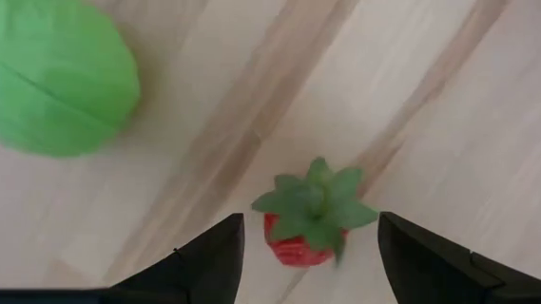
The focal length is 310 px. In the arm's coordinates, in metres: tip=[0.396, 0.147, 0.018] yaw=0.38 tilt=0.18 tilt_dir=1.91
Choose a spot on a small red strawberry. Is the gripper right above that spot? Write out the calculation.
Small red strawberry: pixel (302, 228)
Going straight down, the gripper lands at: (306, 212)
Offset right in the picture ≈ -0.002 m
Offset up in the picture ≈ -0.007 m
Picture right, in the arm's axes = (cos(yaw), sin(yaw)) = (cos(0.38), sin(0.38)) = (0.929, 0.371)
Picture up, in the arm's axes = (-sin(yaw), cos(yaw)) = (-0.371, 0.929)
Move = offset right × picture right + offset up × picture up = -0.002 × (0.929, 0.371) + (-0.007) × (-0.371, 0.929) = (0.001, -0.007) m
Goal = tip + move = (0.396, 0.147) + (0.001, -0.007) = (0.397, 0.140) m
Length of the move = √(0.001² + (-0.007)²) = 0.007 m
Lined up (within 0.02 m)? 0.007 < 0.02, so yes
